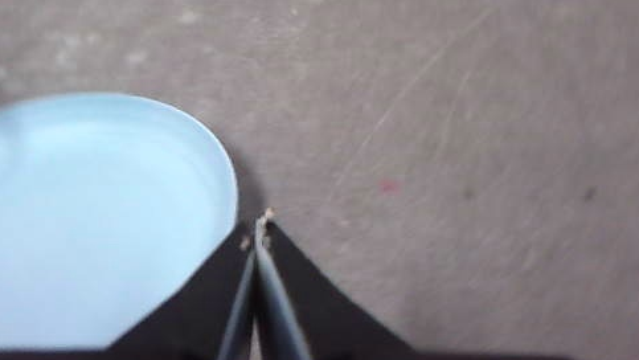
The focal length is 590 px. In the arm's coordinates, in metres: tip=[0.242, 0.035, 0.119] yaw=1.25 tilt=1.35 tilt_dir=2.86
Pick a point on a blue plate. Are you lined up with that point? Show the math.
Blue plate: at (21, 241)
Where the gripper would land, going straight down: below the image
Error right in the image ≈ -0.132 m
Error up in the image ≈ 0.116 m
Image right, in the arm's axes = (cos(yaw), sin(yaw)) = (cos(1.25), sin(1.25)) = (0.315, 0.949)
Image up, in the arm's axes = (-sin(yaw), cos(yaw)) = (-0.949, 0.315)
Move = error right * image right + error up * image up = -0.132 * (0.315, 0.949) + 0.116 * (-0.949, 0.315) = (-0.152, -0.089) m
Target = tip + move = (0.242, 0.035) + (-0.152, -0.089) = (0.090, -0.054) m
Distance to move = sqrt((-0.152)^2 + (-0.089)^2) = 0.176 m
Lined up (within 0.02 m)? 0.176 >= 0.02, so no
